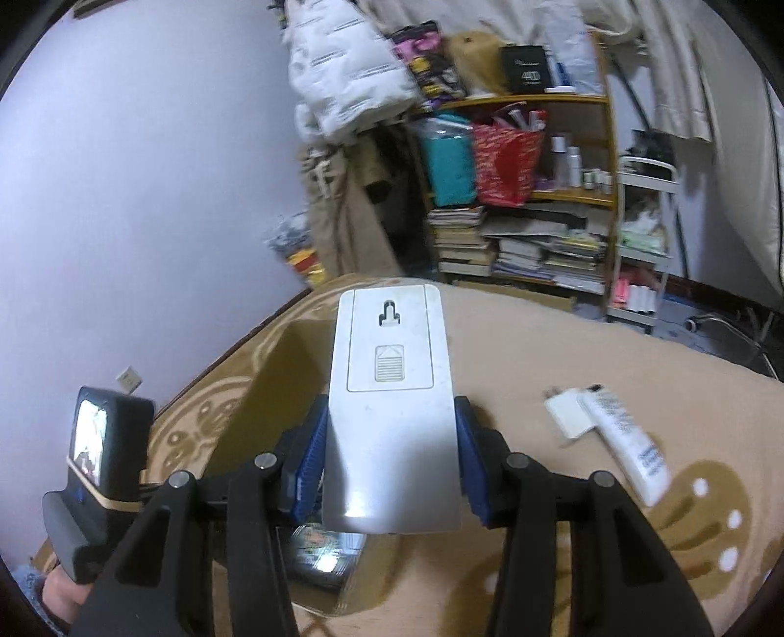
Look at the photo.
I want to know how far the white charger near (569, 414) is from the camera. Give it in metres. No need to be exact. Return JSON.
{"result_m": 0.25}
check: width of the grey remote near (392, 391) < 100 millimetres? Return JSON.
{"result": true}
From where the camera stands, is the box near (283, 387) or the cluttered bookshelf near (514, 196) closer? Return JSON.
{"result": "box"}
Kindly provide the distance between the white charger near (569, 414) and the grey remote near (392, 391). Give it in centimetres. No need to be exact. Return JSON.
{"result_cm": 23}
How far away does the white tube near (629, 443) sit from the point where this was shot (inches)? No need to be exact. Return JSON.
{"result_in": 8}
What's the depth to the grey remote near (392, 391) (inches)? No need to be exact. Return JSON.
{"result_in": 4}
